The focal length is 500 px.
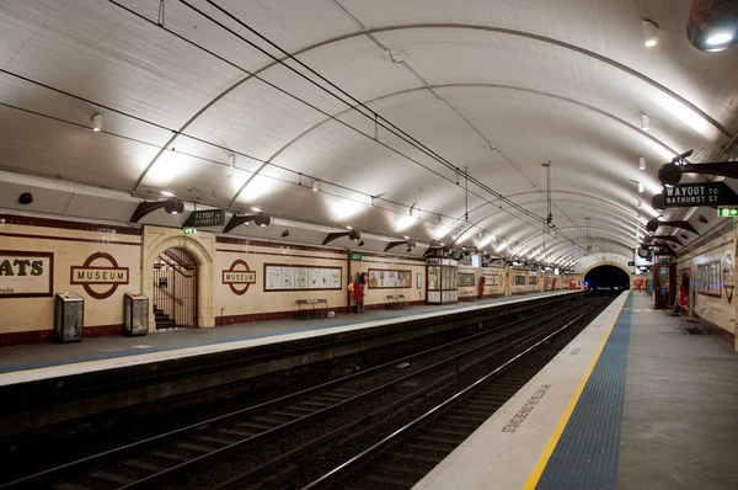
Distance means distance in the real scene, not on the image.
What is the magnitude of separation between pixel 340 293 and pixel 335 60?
41.6 ft

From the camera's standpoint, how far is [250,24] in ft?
31.0

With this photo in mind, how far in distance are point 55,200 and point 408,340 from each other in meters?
11.5

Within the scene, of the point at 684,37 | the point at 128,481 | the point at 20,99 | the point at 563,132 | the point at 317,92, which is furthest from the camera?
the point at 563,132

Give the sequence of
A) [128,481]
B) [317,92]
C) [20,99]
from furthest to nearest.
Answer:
[317,92] > [20,99] > [128,481]

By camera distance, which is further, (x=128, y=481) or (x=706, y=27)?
(x=128, y=481)

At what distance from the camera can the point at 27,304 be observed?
1125 cm

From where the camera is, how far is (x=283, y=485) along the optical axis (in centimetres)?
539

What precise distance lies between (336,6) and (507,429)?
25.3 feet

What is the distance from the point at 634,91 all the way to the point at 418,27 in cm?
431

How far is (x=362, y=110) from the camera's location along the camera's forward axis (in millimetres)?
13867

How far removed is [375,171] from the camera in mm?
18109

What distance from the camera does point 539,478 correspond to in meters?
4.38

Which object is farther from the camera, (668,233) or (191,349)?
(668,233)

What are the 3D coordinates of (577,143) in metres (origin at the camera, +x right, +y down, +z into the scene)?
(6.73, -3.27, 16.22)

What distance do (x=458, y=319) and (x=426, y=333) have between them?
3280 millimetres

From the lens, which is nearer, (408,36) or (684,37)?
(684,37)

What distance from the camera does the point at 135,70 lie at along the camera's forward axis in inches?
386

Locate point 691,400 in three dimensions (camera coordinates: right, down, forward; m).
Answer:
(4.60, 2.22, 7.16)

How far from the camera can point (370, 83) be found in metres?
12.4

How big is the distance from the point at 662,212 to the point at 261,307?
15.7 meters

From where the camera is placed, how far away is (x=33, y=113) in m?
9.88

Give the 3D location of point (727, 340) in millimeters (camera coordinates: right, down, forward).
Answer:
(9131, 2428, 12805)
